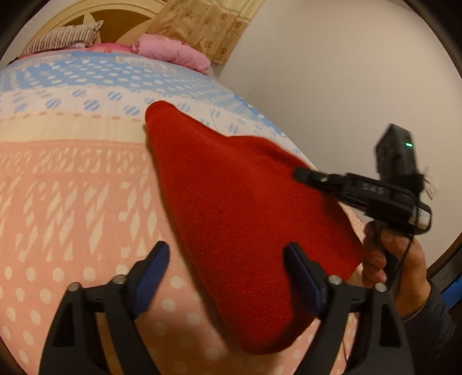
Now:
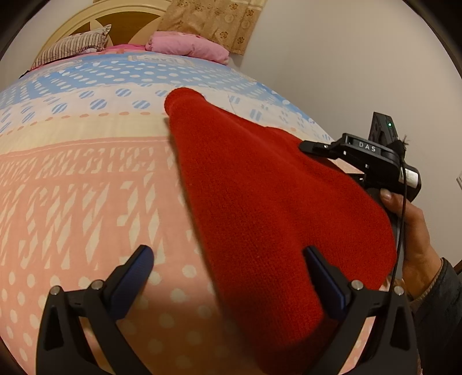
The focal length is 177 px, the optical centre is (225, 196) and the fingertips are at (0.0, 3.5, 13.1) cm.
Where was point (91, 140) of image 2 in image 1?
[87, 140]
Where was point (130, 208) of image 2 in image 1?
[130, 206]
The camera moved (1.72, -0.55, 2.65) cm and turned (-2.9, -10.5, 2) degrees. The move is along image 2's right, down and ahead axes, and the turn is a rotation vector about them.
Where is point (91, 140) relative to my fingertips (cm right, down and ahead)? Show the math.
Same point in image 1: (87, 140)
Lens distortion: large, but it has little effect on this depth
Without the rotation = (87, 140) rotated by (2.9, 10.5, -2) degrees = (130, 141)
Parallax in x = 130 − 91 = 39 px
Pixels from centre = 130 − 225 = -95 px
Depth = (focal length × move right − pixels from centre × move ahead) / parallax = (177 × 1.72 − (-95) × 2.65) / 39 = (304.44 − (-251.75)) / 39 = 556.19 / 39 = 14.3 cm
Right of the camera ≈ -14.5 cm
Down from the camera ≈ -6.1 cm
Offset = (right, down, depth) − fingertips = (-14.5, -6.1, 14.3) − (0.0, 3.5, 13.1) = (-14.5, -9.6, 1.2) cm
Between the fingers? no
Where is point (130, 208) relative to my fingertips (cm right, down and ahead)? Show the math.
Same point in image 1: (130, 206)
Lens distortion: large, but it has little effect on this depth
Without the rotation = (130, 206) rotated by (2.9, 10.5, -2) degrees = (169, 199)
Parallax in x = 169 − 130 = 39 px
Pixels from centre = 169 − 225 = -56 px
Depth = (focal length × move right − pixels from centre × move ahead) / parallax = (177 × 1.72 − (-56) × 2.65) / 39 = (304.44 − (-148.4)) / 39 = 452.84 / 39 = 11.6 cm
Right of the camera ≈ -6.9 cm
Down from the camera ≈ 0.9 cm
Offset = (right, down, depth) − fingertips = (-6.9, 0.9, 11.6) − (0.0, 3.5, 13.1) = (-6.9, -2.6, -1.5) cm
Between the fingers? no
